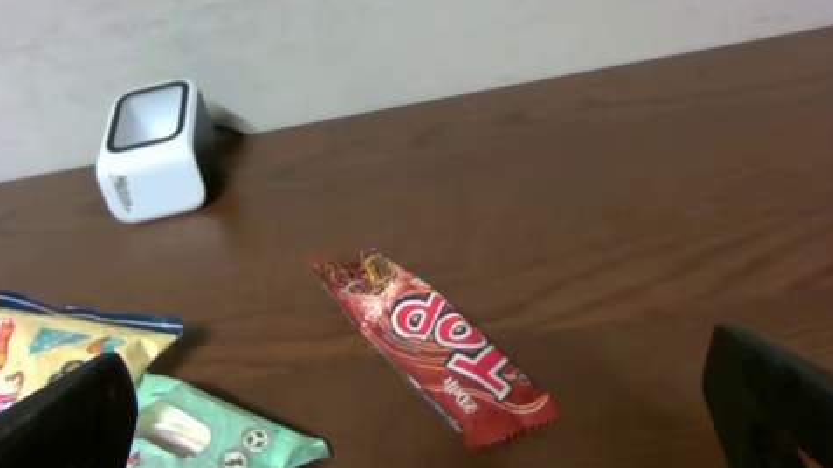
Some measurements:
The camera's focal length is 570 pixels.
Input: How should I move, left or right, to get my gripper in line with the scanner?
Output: Left
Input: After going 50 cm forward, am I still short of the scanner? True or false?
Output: False
